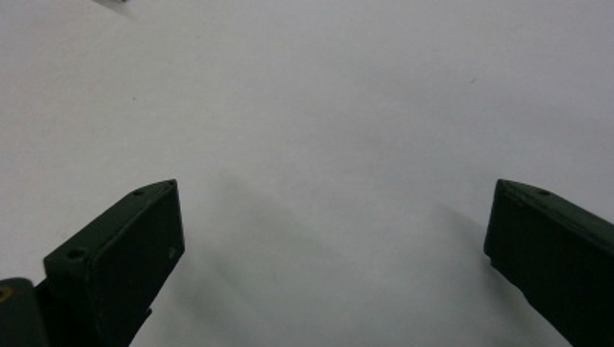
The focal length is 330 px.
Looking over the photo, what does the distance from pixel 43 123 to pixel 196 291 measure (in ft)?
0.34

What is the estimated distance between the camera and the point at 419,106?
0.13 m

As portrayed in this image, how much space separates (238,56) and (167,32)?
42mm

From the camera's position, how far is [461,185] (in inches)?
4.49

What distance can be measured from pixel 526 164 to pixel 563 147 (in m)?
0.02

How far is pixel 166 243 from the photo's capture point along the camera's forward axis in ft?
0.26

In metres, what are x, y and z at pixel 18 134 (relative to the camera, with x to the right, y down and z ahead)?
(-0.121, -0.017, 0.136)

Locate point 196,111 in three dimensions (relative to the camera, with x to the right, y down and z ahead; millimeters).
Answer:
(-46, -26, 136)

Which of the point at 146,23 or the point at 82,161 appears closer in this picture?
the point at 82,161

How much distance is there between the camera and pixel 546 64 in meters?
0.14

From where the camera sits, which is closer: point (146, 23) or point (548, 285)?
point (548, 285)

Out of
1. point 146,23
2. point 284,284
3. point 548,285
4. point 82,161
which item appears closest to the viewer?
point 548,285

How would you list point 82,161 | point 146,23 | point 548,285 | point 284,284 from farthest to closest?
point 146,23, point 82,161, point 284,284, point 548,285

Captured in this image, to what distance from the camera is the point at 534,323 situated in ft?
0.31

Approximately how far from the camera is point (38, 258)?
0.364 ft

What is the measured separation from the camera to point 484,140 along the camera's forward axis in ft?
0.40

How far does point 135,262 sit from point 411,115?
10.6 cm

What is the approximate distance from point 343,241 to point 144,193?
0.200 ft

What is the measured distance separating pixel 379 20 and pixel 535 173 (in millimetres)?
94

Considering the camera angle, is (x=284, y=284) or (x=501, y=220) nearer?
(x=501, y=220)

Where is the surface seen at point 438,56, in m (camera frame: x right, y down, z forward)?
(0.057, -0.051, 0.142)

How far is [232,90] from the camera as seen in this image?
140 millimetres

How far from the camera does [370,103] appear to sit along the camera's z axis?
0.13m
